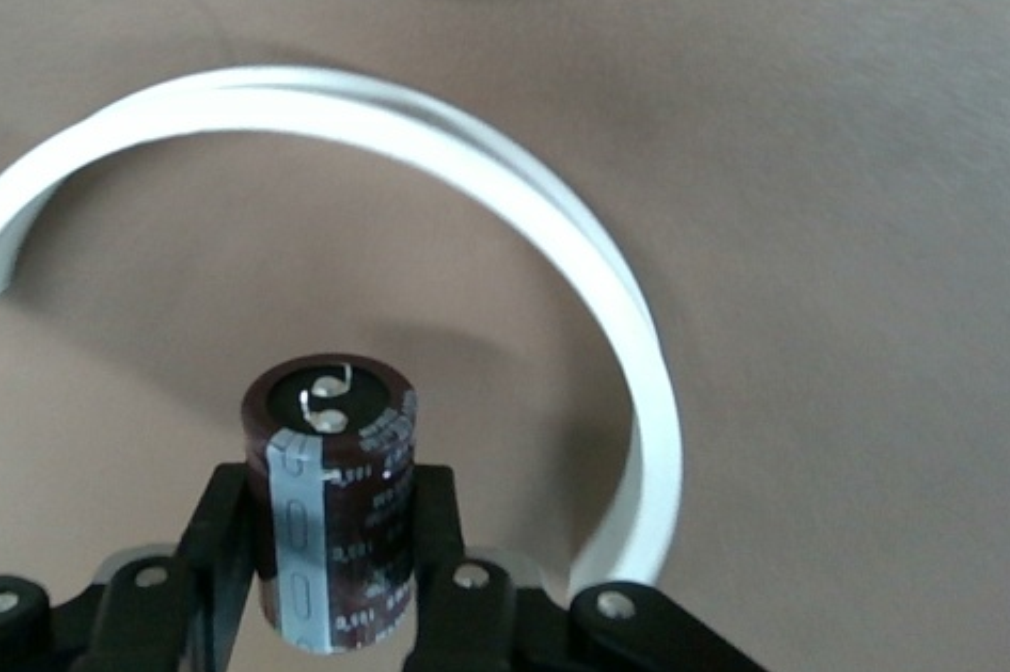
Question: Quick check: how far is the electrolytic capacitor at x=334, y=487 from the white curved clip at x=334, y=114?
(a) 0.061 m (b) 0.042 m (c) 0.089 m
Answer: (a)

Question: Teleop here, how wide is the electrolytic capacitor so I can set the jaws?
(a) 0.026 m (b) 0.037 m
Answer: (a)

